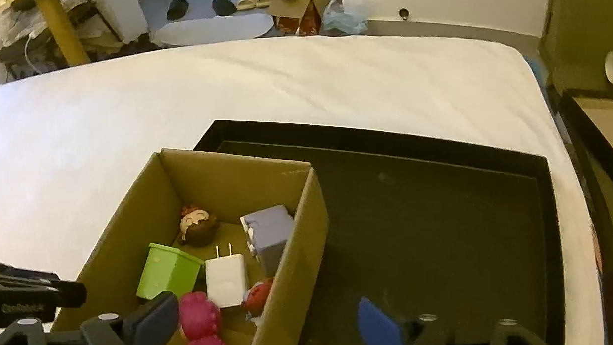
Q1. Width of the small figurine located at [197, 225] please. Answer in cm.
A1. Roughly 3.6 centimetres.

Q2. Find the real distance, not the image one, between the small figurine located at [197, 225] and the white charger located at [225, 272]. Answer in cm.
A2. It comes to 5.9 centimetres.

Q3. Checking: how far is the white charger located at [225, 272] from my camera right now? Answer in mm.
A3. The white charger located at [225, 272] sits about 322 millimetres away.

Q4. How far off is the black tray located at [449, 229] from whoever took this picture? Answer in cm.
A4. 33.7 centimetres, roughly.

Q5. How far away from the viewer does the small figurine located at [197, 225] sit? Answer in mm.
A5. Roughly 353 millimetres from the viewpoint.

